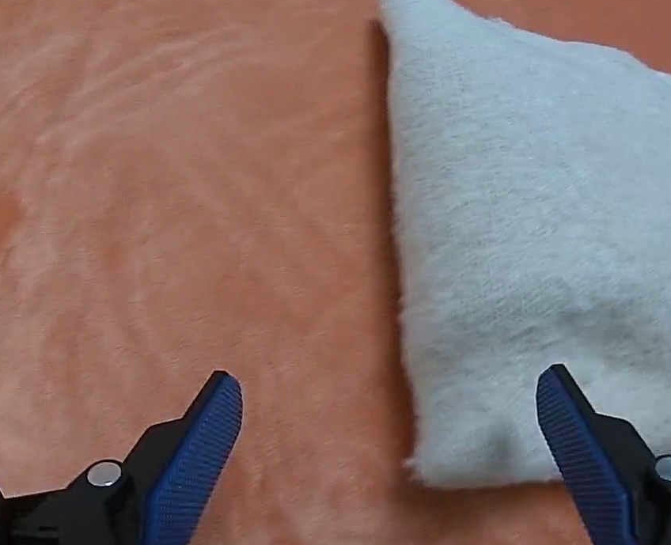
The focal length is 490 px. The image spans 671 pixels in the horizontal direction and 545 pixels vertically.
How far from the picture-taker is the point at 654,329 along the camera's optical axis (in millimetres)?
172

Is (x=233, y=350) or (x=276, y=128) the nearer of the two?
(x=233, y=350)

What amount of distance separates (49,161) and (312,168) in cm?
14.1

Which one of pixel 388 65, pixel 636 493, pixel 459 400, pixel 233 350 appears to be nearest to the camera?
pixel 636 493

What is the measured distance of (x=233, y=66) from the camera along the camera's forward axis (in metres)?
0.269

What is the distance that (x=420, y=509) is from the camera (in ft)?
0.597

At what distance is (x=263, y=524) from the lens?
0.554 ft

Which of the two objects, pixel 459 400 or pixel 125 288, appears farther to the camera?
pixel 125 288

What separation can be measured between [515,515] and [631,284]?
0.113 meters

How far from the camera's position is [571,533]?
0.185 meters

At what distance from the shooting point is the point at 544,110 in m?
0.214

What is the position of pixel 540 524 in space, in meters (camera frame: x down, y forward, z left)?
(0.117, 0.186, -0.090)

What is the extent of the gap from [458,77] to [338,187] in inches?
3.22

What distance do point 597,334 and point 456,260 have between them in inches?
2.53

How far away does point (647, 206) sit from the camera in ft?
0.646

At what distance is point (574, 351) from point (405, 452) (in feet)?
0.261

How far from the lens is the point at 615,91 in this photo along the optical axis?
0.783ft

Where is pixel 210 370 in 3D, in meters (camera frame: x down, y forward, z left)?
(0.040, 0.191, 0.051)

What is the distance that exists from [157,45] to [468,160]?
205 mm

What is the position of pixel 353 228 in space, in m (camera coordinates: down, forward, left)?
(-0.021, 0.233, -0.008)

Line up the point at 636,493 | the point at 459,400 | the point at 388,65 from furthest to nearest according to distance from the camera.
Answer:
the point at 388,65, the point at 459,400, the point at 636,493

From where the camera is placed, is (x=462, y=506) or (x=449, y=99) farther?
(x=449, y=99)

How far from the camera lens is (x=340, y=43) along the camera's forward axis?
29.5 centimetres
